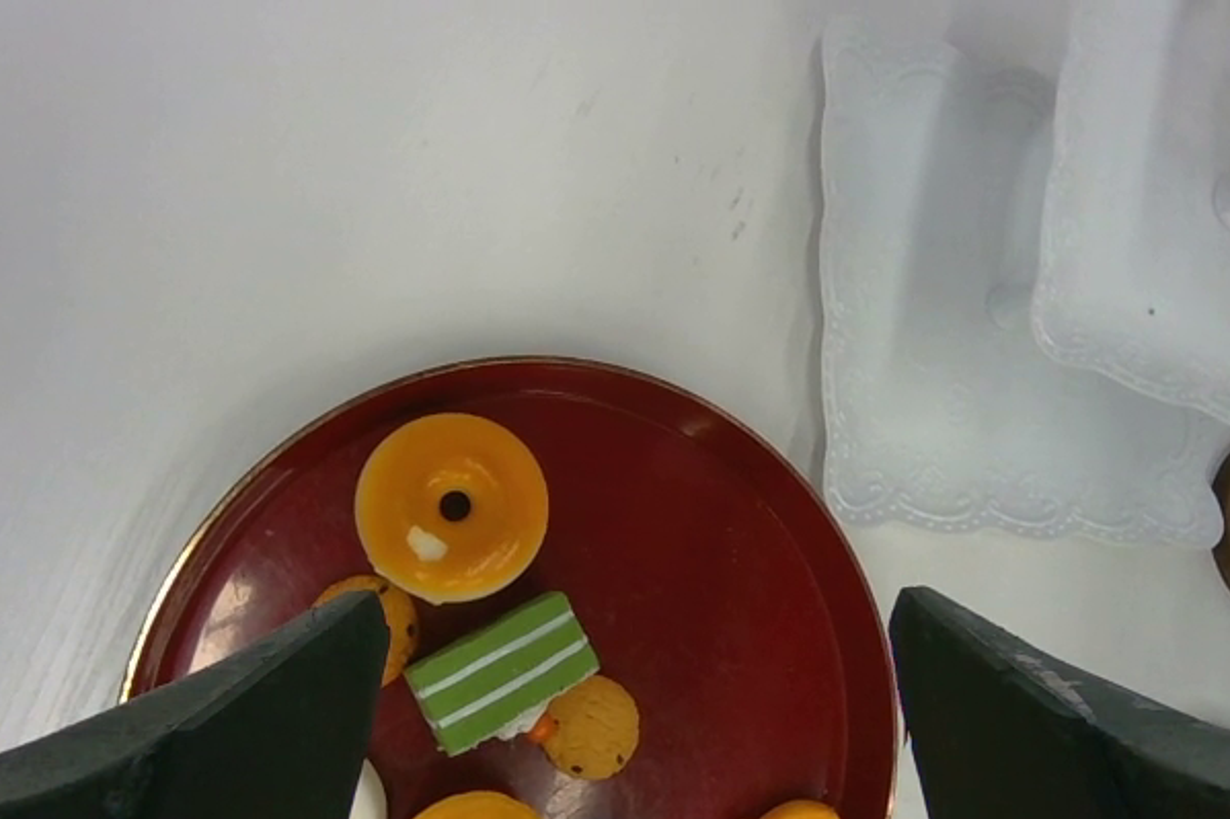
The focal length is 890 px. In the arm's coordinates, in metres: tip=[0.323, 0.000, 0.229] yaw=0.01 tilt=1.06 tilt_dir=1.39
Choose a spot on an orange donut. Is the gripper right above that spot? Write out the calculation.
Orange donut: at (450, 487)
Going straight down, the gripper lands at: (466, 620)
Gap right in the picture ~ -0.011 m
Gap up in the picture ~ 0.048 m
Picture right, in the arm's axes = (cos(yaw), sin(yaw)) = (cos(0.01), sin(0.01)) = (1.000, 0.010)
Picture up, in the arm's axes = (-sin(yaw), cos(yaw)) = (-0.010, 1.000)
Move = gap right * picture right + gap up * picture up = -0.011 * (1.000, 0.010) + 0.048 * (-0.010, 1.000) = (-0.011, 0.048) m
Target = tip + move = (0.323, 0.000) + (-0.011, 0.048) = (0.312, 0.048) m
Distance to move = sqrt((-0.011)**2 + 0.048**2) = 0.049 m
Lined up (within 0.02 m)? 0.049 >= 0.02, so no
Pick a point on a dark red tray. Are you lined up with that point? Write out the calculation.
Dark red tray: at (697, 555)
Going straight down, the gripper lands at: (466, 620)
Gap right in the picture ~ 0.099 m
Gap up in the picture ~ 0.028 m
Picture right, in the arm's axes = (cos(yaw), sin(yaw)) = (cos(0.01), sin(0.01)) = (1.000, 0.010)
Picture up, in the arm's axes = (-sin(yaw), cos(yaw)) = (-0.010, 1.000)
Move = gap right * picture right + gap up * picture up = 0.099 * (1.000, 0.010) + 0.028 * (-0.010, 1.000) = (0.099, 0.029) m
Target = tip + move = (0.323, 0.000) + (0.099, 0.029) = (0.422, 0.029) m
Distance to move = sqrt(0.099**2 + 0.029**2) = 0.103 m
Lined up (within 0.02 m)? 0.103 >= 0.02, so no
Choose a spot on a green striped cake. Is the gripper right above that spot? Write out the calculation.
Green striped cake: at (485, 686)
Going straight down, the gripper lands at: (466, 620)
Gap right in the picture ~ 0.005 m
Gap up in the picture ~ -0.025 m
Picture right, in the arm's axes = (cos(yaw), sin(yaw)) = (cos(0.01), sin(0.01)) = (1.000, 0.010)
Picture up, in the arm's axes = (-sin(yaw), cos(yaw)) = (-0.010, 1.000)
Move = gap right * picture right + gap up * picture up = 0.005 * (1.000, 0.010) + (-0.025) * (-0.010, 1.000) = (0.005, -0.025) m
Target = tip + move = (0.323, 0.000) + (0.005, -0.025) = (0.328, -0.025) m
Distance to move = sqrt(0.005**2 + (-0.025)**2) = 0.025 m
Lined up (within 0.02 m)? 0.025 >= 0.02, so no
